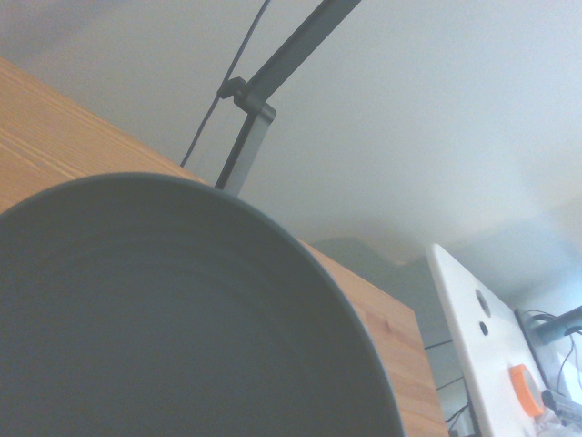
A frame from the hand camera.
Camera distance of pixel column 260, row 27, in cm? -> 78.8 centimetres.
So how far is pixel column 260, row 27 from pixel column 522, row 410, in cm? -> 93.7 centimetres.
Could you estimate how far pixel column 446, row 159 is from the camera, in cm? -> 107.7 centimetres.
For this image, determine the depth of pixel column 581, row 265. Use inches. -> 59.2 inches.
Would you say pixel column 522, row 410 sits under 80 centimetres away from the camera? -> Nope.
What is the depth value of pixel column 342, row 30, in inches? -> 31.9 inches.
